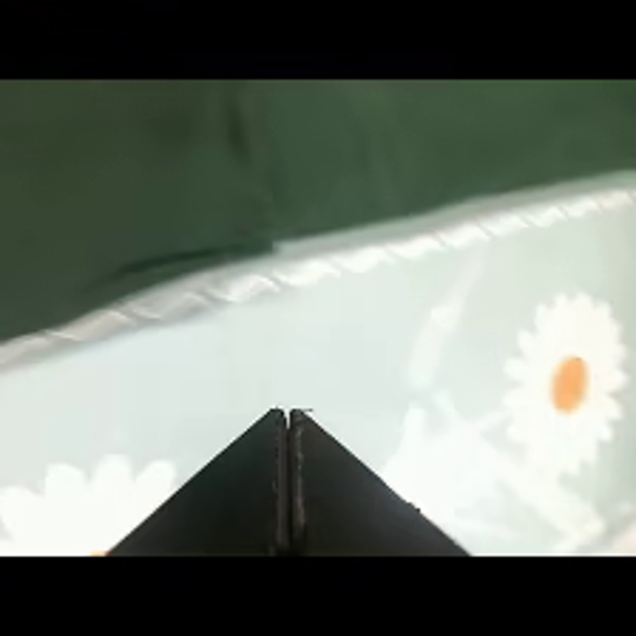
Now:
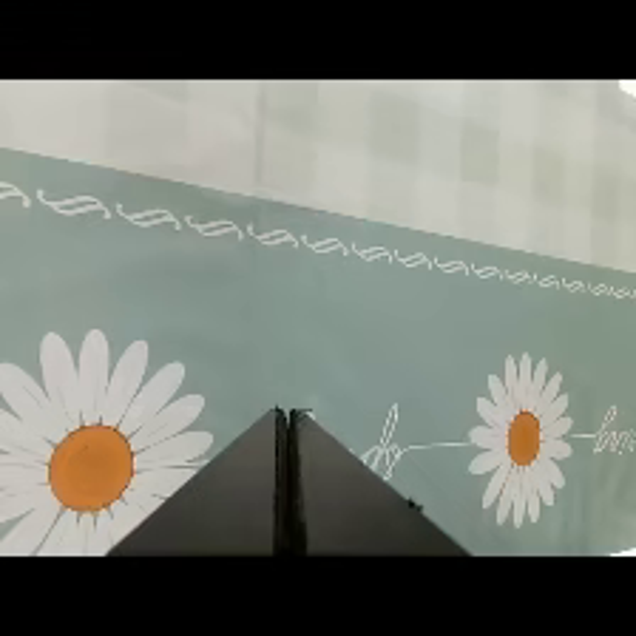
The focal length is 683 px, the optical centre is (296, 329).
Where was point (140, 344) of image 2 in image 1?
[115, 464]
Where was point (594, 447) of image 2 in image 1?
out of view
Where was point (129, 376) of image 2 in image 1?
[112, 500]
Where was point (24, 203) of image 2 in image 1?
out of view
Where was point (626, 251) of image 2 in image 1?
out of view
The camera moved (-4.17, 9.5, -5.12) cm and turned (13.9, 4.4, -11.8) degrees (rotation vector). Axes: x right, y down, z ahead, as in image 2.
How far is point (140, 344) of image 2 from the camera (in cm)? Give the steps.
Same point in image 1: (115, 464)
Lens distortion: small
Corrected for the turn = (115, 464) rotated by (-13.9, -4.4, 11.8) degrees = (-3, 602)
Shift in y = 602 - 344 = 258 px
Pixels from centre = 602 - 329 = 273 px
Depth = (focal length * move down - pixels from centre * move ahead) / shift = (683 * 9.5 - 273 * (-5.12)) / 258 = (6488.5 - (-1397.76)) / 258 = 7886.26 / 258 = 30.6 cm
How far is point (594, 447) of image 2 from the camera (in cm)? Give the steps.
Same point in image 1: out of view, so can't triangulate
Depth ~ 52.2 cm
